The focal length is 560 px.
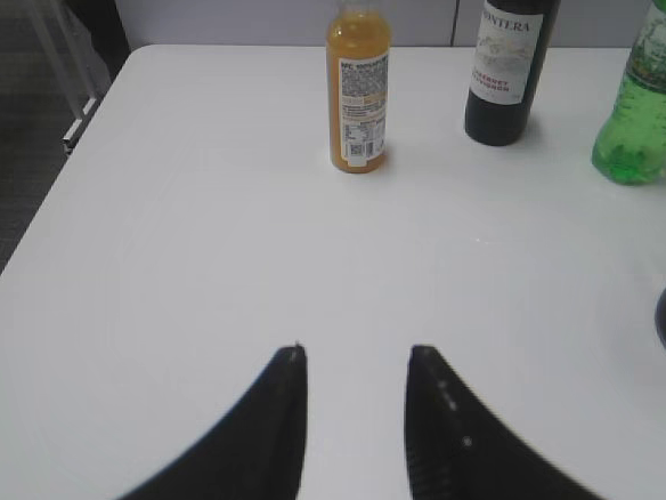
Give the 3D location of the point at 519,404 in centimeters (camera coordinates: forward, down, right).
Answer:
(35.2, 9.7, 11.7)

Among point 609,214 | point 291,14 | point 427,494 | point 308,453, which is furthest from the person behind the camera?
point 291,14

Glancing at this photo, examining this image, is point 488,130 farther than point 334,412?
Yes

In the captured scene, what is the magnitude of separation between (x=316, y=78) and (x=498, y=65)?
8.61 inches

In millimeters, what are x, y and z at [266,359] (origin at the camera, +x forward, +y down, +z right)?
(381, 74, -45)

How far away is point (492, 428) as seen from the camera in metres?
0.085

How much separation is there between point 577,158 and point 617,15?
0.222 meters

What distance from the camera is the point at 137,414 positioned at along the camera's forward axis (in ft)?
1.178

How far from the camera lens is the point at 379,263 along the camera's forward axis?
435mm

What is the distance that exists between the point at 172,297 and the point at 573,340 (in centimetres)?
28.6

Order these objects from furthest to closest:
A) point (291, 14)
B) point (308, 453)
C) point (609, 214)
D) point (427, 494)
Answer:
point (291, 14), point (609, 214), point (308, 453), point (427, 494)

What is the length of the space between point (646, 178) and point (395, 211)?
21.5 centimetres

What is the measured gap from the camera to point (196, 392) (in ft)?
1.206

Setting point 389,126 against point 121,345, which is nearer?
point 121,345

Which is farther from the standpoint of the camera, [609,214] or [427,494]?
[609,214]

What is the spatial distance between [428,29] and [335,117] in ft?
0.807

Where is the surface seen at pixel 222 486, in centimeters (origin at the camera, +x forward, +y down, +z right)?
(7.0, 2.9, -1.3)

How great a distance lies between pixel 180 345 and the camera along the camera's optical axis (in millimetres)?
392

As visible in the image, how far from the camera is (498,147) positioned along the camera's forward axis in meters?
0.527

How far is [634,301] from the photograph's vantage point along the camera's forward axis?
40.2 centimetres

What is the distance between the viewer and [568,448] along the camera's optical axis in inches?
13.10

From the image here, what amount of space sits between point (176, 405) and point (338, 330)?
116mm

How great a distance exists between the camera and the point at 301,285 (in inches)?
16.62
